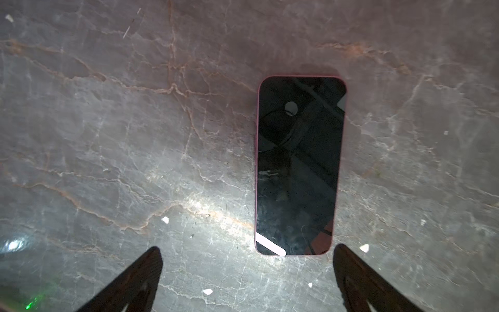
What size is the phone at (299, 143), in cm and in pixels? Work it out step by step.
Actual span ~ 14.5 cm
Edges: (294, 254), (303, 76)
Apparent span = sqrt((303 - 294)**2 + (254 - 76)**2) = 178 px
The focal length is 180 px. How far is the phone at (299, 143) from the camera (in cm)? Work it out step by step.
Depth = focal length * actual span / apparent span = 180 * 14.5 / 178 = 14.7 cm
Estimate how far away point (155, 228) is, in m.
0.16
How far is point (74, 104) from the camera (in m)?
0.14
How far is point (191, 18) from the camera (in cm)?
13.5
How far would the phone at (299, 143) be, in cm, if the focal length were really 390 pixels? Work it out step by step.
Depth = focal length * actual span / apparent span = 390 * 14.5 / 178 = 31.8 cm
